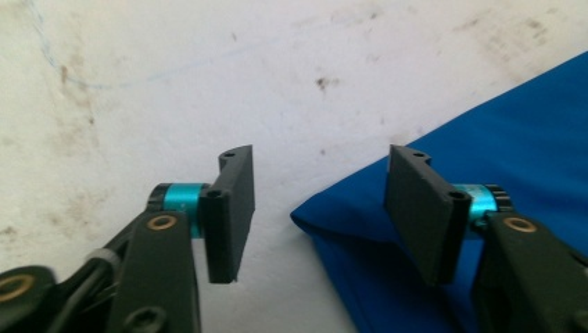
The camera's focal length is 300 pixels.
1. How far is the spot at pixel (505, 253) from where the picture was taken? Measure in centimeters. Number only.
6.2
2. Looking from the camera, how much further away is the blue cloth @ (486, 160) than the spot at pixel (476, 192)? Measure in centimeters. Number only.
5.8
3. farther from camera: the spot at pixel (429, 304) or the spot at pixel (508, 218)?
spot at pixel (429, 304)
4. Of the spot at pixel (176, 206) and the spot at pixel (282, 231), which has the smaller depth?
spot at pixel (176, 206)
